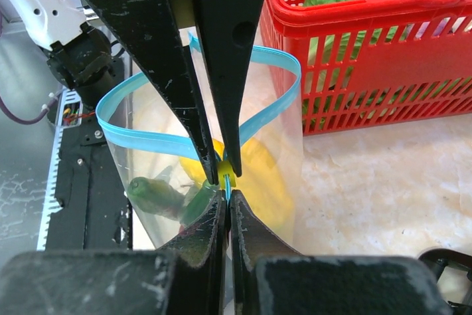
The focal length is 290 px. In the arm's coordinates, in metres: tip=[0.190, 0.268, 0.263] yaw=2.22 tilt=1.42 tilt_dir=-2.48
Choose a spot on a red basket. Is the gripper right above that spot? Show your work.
Red basket: pixel (421, 62)
Where the gripper would land: (229, 197)
Error right in the picture ~ 0.207 m
Error up in the picture ~ 0.195 m
Picture right, in the arm's axes = (cos(yaw), sin(yaw)) = (cos(2.22), sin(2.22)) = (-0.605, 0.797)
Picture up, in the arm's axes = (-sin(yaw), cos(yaw)) = (-0.797, -0.605)
Move = error right * picture right + error up * picture up = 0.207 * (-0.605, 0.797) + 0.195 * (-0.797, -0.605) = (-0.281, 0.047) m
Target = tip + move = (0.190, 0.268) + (-0.281, 0.047) = (-0.091, 0.315) m
Length of the move = sqrt((-0.281)**2 + 0.047**2) = 0.285 m
Lined up (within 0.02 m)? 0.285 >= 0.02, so no
